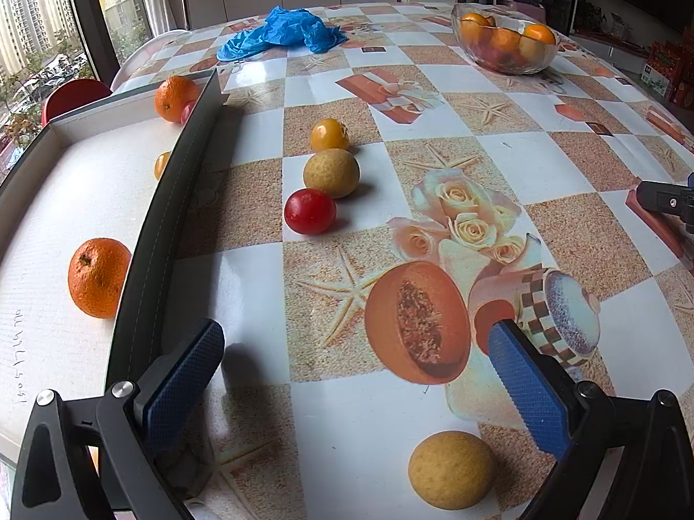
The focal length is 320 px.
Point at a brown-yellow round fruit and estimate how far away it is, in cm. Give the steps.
Position in the image: (333, 172)
Endpoints: (307, 161), (358, 181)
Size in the image = √((358 − 307)² + (181 − 161)²) = 55 px
Physical size ≈ 2.6 cm
Depth = focal length × physical size / size in the image = 320 × 2.6 / 55 = 15.1 cm
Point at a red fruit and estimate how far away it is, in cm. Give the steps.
Position in the image: (310, 209)
Endpoints: (284, 211), (335, 211)
Size in the image = 335 − 284 = 51 px
Physical size ≈ 2.3 cm
Depth = focal length × physical size / size in the image = 320 × 2.3 / 51 = 14.4 cm
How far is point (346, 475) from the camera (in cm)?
8.2
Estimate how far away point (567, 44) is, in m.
0.366
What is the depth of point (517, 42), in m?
0.235
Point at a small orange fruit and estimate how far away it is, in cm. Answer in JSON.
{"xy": [177, 90], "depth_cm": 20.2}
